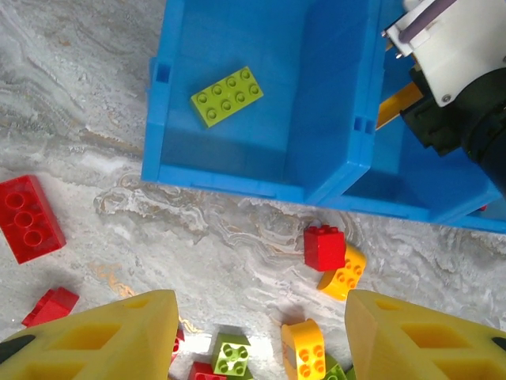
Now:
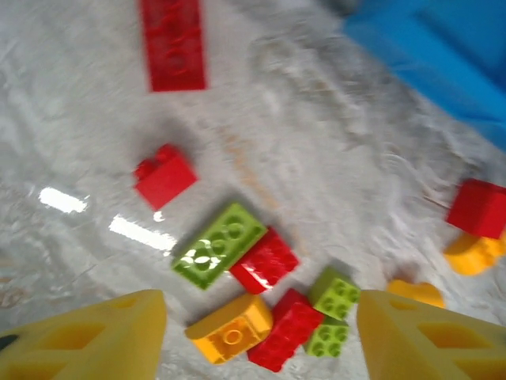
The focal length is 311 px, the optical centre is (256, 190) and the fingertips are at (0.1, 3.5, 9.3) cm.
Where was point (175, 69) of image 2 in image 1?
[36, 241]
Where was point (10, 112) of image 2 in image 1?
out of view
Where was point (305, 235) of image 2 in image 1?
[189, 316]
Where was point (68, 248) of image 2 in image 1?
out of view
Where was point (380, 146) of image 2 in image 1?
[222, 231]
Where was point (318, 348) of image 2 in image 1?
out of view
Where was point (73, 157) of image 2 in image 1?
out of view
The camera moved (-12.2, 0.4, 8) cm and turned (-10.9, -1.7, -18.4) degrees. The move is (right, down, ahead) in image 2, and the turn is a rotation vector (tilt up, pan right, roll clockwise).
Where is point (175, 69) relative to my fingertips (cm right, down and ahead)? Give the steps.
In image 1: (36, 241)
Lens distortion: small
Without the rotation = (36, 241) rotated by (10.9, 1.7, 18.4) degrees = (52, 112)
Shift in x = 52 - 175 = -123 px
Pixels from centre = 52 - 256 = -204 px
Depth = (focal length · move right - pixels from centre · move ahead) / shift = (311 · (-12.2) - (-204) · 8) / (-123) = (-3794.2 - (-1632)) / (-123) = -2162.2 / (-123) = 17.6 cm
Right of the camera = (x - centre x) · depth / focal length = (175 - 256) · 17.6 / 311 = -4.6 cm
Down from the camera = (y - centre y) · depth / focal length = (69 - 190) · 17.6 / 311 = -6.8 cm
Offset = (right, down, depth) - fingertips = (-4.6, -6.8, 17.6) - (0.1, 3.5, 9.3) = (-4.7, -10.3, 8.3) cm
Between the fingers? no
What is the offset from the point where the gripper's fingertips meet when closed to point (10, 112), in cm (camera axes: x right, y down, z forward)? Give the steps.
In image 1: out of view, so can't triangulate
Depth by eye ≈ 17.2 cm
Right of the camera ≈ -13.8 cm
Down from the camera ≈ -4.4 cm
Offset = (right, down, depth) - fingertips = (-13.8, -4.4, 17.2) - (0.1, 3.5, 9.3) = (-13.9, -7.9, 7.9) cm
Between the fingers? no
